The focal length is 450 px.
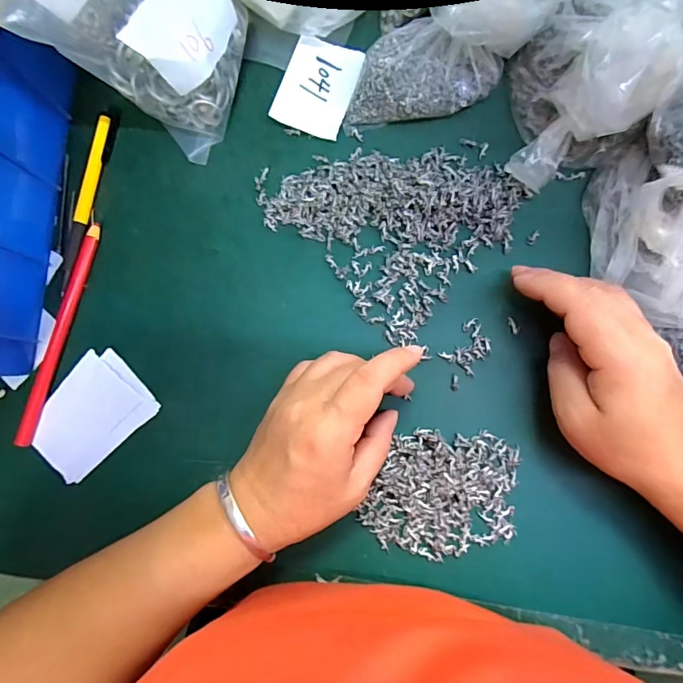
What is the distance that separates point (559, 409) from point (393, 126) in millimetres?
221

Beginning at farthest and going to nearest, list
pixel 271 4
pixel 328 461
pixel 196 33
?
pixel 271 4, pixel 196 33, pixel 328 461

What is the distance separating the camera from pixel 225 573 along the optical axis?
0.768 feet

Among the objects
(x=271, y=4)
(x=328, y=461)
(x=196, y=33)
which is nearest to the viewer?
(x=328, y=461)

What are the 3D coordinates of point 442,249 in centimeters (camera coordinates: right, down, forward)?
(6.9, -6.3, 30.5)

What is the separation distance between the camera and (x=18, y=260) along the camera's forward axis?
297mm

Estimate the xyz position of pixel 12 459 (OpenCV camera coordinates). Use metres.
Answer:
(-0.226, 0.081, 0.308)

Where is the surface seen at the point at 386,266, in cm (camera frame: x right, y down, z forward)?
(3.0, -5.1, 30.5)

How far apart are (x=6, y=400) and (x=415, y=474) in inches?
11.13

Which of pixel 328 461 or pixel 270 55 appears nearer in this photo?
pixel 328 461

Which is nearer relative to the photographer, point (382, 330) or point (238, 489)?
point (238, 489)

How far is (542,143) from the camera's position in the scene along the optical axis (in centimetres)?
27.7

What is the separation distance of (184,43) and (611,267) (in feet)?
0.97

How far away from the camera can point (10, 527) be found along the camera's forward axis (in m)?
0.30

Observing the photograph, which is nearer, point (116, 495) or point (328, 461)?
point (328, 461)

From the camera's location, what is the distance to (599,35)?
0.832 ft

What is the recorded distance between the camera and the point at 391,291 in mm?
304

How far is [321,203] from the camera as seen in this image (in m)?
0.31

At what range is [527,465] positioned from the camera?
0.29 meters

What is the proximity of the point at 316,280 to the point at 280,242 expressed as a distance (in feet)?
0.12

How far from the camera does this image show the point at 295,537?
0.782 ft

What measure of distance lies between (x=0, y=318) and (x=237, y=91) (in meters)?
0.23

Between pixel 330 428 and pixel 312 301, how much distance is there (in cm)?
10.9
